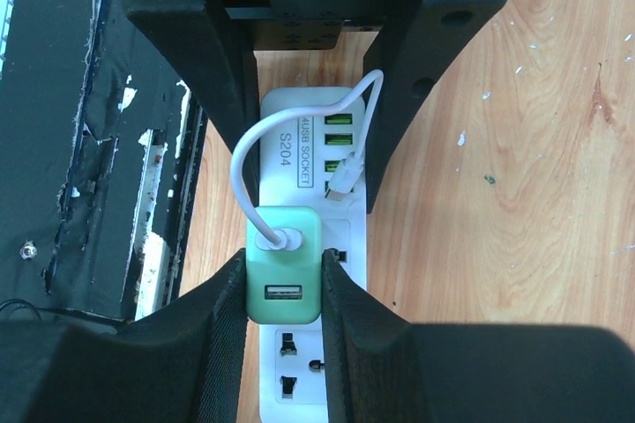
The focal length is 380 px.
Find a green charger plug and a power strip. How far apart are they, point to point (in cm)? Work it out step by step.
Green charger plug: pixel (284, 272), depth ~ 12.6 cm
Power strip: pixel (305, 145), depth ~ 17.2 cm
Offset across the image ~ 5.0 cm
Depth offset = 17.2 - 12.6 = 4.6 cm
Total distance = sqrt(offset across the image**2 + depth offset**2) = sqrt(5.0**2 + 4.6**2) = 6.8 cm
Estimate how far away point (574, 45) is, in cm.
19.3
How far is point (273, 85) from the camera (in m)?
0.21
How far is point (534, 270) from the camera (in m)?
0.19
